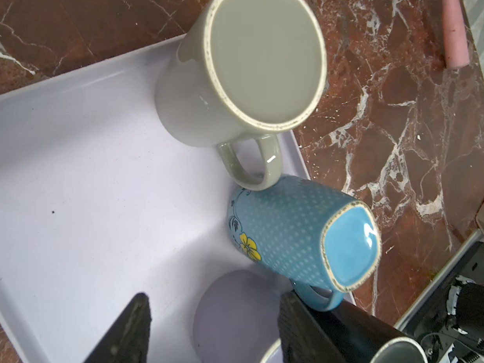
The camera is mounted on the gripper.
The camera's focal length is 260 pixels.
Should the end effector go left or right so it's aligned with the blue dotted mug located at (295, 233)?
Going by the photo, right.
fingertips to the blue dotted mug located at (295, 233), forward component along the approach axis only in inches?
I'd say 2.9 in.
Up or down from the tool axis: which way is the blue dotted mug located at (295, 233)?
Move down.
